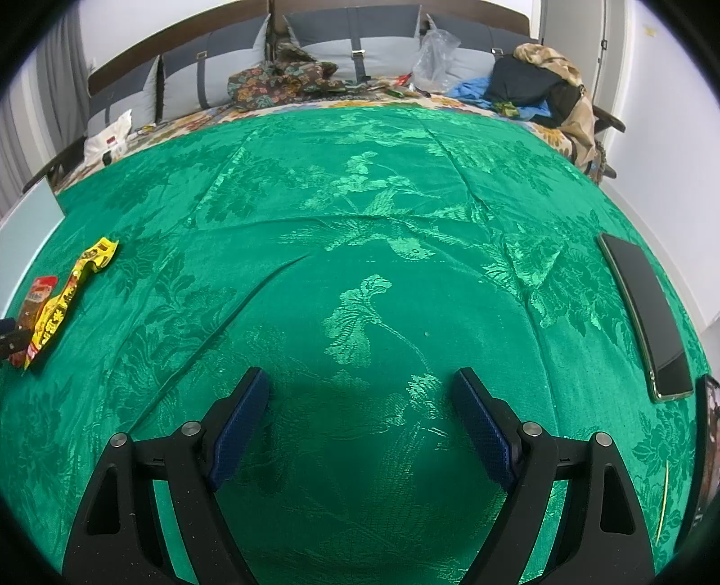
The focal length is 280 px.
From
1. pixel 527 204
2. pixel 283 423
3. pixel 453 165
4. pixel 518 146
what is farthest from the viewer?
pixel 518 146

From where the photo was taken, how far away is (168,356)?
0.411ft

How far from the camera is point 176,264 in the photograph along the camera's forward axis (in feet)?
0.56

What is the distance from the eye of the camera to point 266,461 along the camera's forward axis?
97 millimetres

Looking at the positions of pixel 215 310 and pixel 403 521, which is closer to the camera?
pixel 403 521

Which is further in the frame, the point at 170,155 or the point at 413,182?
the point at 170,155

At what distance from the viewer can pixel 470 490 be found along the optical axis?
0.09m

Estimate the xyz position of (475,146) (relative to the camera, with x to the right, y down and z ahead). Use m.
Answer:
(0.150, -0.192, 0.291)

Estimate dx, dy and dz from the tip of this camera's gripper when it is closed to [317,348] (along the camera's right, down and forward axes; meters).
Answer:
(-0.019, -0.012, 0.001)

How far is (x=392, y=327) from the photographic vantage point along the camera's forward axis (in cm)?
13.6

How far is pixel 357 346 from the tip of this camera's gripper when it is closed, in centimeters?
1.4

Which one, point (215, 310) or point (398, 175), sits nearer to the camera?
point (215, 310)

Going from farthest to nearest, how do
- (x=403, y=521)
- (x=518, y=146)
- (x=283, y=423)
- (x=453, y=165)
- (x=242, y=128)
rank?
(x=242, y=128) > (x=518, y=146) > (x=453, y=165) > (x=283, y=423) > (x=403, y=521)

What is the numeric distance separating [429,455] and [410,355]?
47 mm

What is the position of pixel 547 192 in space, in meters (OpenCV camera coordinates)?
(0.203, -0.112, 0.229)

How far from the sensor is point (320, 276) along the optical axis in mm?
158

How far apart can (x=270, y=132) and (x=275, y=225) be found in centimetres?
24.3

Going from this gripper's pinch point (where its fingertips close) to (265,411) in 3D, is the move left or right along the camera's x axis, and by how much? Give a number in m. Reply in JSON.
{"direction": "left", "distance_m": 0.041}

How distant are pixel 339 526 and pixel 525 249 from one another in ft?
0.66

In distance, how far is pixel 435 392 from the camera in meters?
0.12

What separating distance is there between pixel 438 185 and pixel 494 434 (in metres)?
0.21

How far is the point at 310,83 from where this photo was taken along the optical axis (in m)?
0.68

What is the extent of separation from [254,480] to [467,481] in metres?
0.09

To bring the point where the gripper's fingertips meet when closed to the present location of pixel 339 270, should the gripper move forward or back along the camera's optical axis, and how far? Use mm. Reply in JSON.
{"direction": "forward", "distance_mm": 31}

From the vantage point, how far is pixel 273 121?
1.213 ft

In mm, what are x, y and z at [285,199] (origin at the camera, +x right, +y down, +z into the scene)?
(-58, -81, 211)

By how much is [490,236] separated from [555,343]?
90mm
